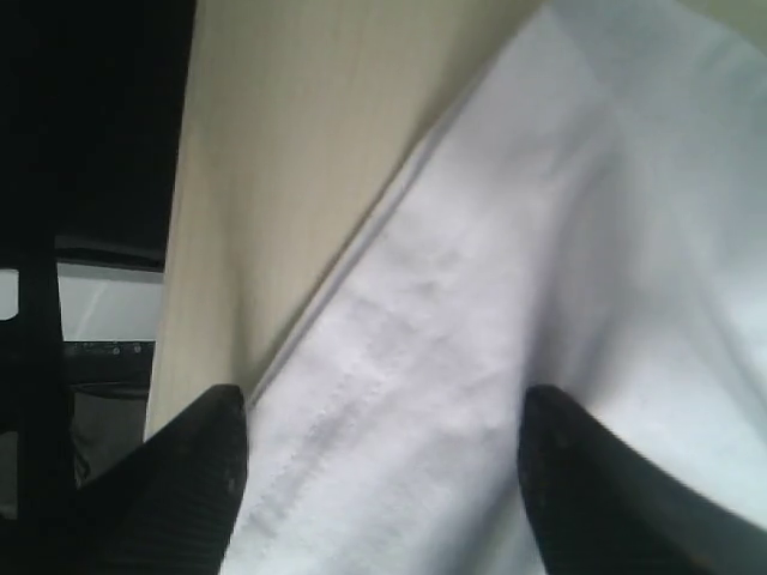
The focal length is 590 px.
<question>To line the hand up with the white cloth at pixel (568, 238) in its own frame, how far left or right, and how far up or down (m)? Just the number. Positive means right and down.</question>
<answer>[0.037, -0.036]</answer>
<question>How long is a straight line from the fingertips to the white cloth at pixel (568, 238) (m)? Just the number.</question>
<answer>0.053</answer>
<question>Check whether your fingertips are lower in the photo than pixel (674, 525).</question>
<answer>no</answer>
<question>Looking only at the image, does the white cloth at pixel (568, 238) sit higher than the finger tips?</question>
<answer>yes</answer>
